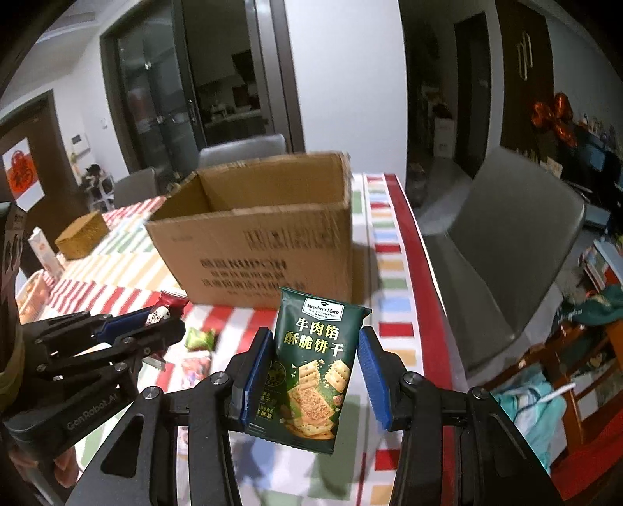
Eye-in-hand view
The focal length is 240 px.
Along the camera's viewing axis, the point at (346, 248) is 21.5 cm out.
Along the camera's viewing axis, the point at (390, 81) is 92.8 cm out.
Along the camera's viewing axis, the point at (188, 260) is 25.1 cm out.
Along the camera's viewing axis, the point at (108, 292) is 37.1 cm out.
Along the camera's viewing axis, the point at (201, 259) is 24.8 cm out.
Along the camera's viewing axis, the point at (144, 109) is 120.4 cm out.
